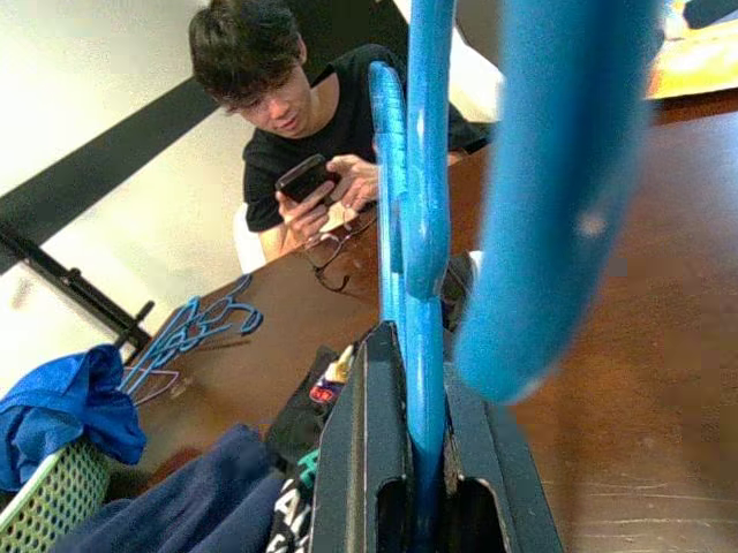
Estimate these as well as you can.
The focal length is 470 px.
- What's the as-the-crow-flies distance from point x=233, y=327 to point x=409, y=360 in centimeters? Just the number.
= 67.0
- I need the actual distance from point x=489, y=331 to point x=61, y=495, not the on-screen one. (Unit: centimeters) Just the number.
= 56.6
- At what distance from the camera does point x=721, y=126 appear in centimeters? Just the number.
= 33.6
- For my depth test, please say which of point x=61, y=495 and point x=233, y=327 is the farther object.
= point x=233, y=327
